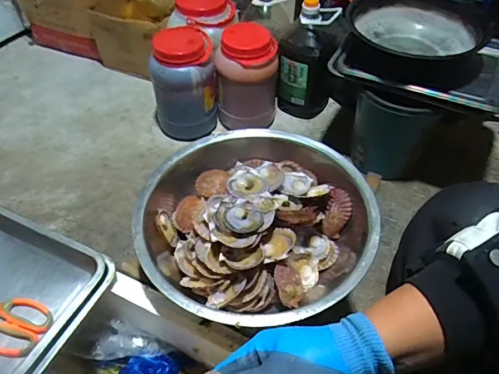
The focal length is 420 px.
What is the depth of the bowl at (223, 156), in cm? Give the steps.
Opposite edges: (131, 228), (381, 228)
Physical span ~ 41.2 cm
Apparent span = 381 - 131 = 250 px
Distance from the camera = focal length * physical span / apparent span = 420 * 41.2 / 250 = 69.2 cm
